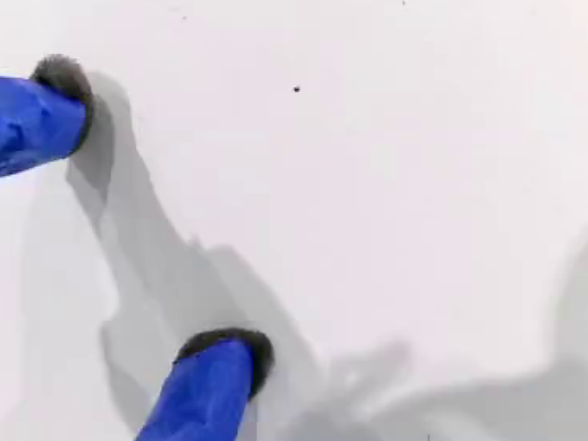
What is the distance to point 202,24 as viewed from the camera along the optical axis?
0.414 feet

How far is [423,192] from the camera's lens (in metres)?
0.117

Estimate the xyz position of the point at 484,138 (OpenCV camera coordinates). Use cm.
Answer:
(2.9, -1.2, 11.1)

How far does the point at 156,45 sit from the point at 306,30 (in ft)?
0.097

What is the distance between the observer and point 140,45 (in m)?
0.133

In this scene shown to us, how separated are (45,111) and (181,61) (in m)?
0.025

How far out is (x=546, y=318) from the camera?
0.113m

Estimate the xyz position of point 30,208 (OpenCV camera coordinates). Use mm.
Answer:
(-57, -2, 156)

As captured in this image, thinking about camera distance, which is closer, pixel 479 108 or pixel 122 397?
pixel 479 108

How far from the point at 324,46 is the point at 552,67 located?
0.036 metres

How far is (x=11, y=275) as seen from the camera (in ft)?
0.541

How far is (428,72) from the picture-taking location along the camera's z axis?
11.2cm

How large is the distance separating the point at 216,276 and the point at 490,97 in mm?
61

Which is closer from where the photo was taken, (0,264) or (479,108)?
(479,108)

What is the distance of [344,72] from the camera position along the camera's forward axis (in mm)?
118

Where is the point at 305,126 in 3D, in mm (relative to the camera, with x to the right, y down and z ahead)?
(2, -16, 124)

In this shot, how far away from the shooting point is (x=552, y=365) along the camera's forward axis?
0.115 meters

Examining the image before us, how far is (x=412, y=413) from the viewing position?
5.06 inches

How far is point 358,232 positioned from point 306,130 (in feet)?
0.064

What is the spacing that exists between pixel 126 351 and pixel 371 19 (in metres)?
0.087

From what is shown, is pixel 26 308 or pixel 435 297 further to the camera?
pixel 26 308
